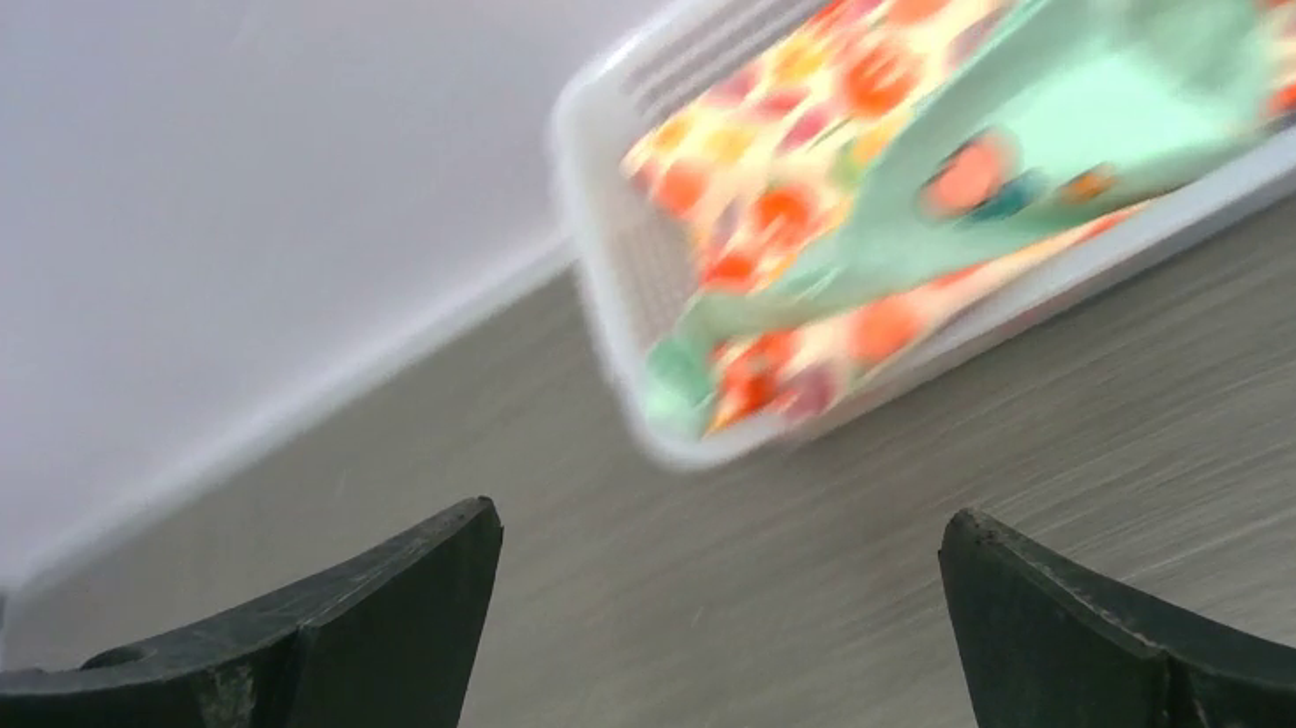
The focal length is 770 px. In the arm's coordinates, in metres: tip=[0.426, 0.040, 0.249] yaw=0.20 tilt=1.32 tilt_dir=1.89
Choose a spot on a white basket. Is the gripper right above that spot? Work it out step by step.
White basket: pixel (695, 43)
Going straight down, the gripper lands at: (944, 665)
Gap right in the image ≈ -0.081 m
Gap up in the image ≈ 0.331 m
Image right, in the arm's axes = (cos(yaw), sin(yaw)) = (cos(0.20), sin(0.20)) = (0.980, 0.199)
Image up, in the arm's axes = (-sin(yaw), cos(yaw)) = (-0.199, 0.980)
Move = gap right × image right + gap up × image up = -0.081 × (0.980, 0.199) + 0.331 × (-0.199, 0.980) = (-0.145, 0.308) m
Target = tip + move = (0.426, 0.040) + (-0.145, 0.308) = (0.281, 0.348) m
Length of the move = √((-0.145)² + 0.308²) = 0.340 m
Lined up (within 0.02 m)? 0.340 ≥ 0.02, so no
